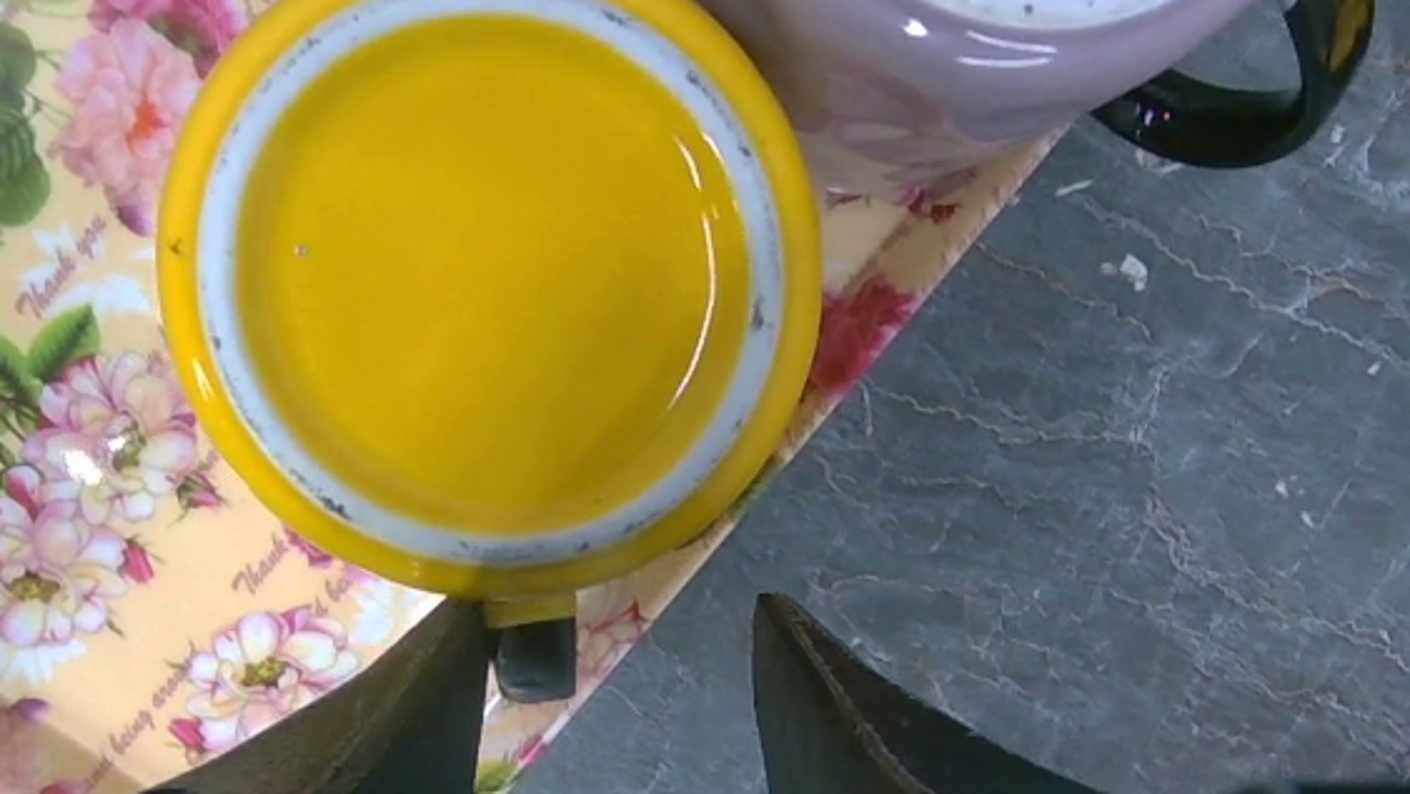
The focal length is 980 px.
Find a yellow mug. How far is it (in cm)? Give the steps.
Location: (492, 264)
Opposite edges: (238, 43), (746, 486)
Size in the image = sqrt((746 - 238)^2 + (486 - 43)^2) = 674 px
Actual size: about 7.8 cm
Distance = focal length * actual size / size in the image = 980 * 7.8 / 674 = 11.3 cm
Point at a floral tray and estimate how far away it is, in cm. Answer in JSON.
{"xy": [78, 614], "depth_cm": 20.8}
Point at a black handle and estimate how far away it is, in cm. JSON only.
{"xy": [1180, 116], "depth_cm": 17.5}
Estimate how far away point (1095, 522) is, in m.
0.223
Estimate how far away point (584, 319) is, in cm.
11.9
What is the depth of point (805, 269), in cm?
11.9
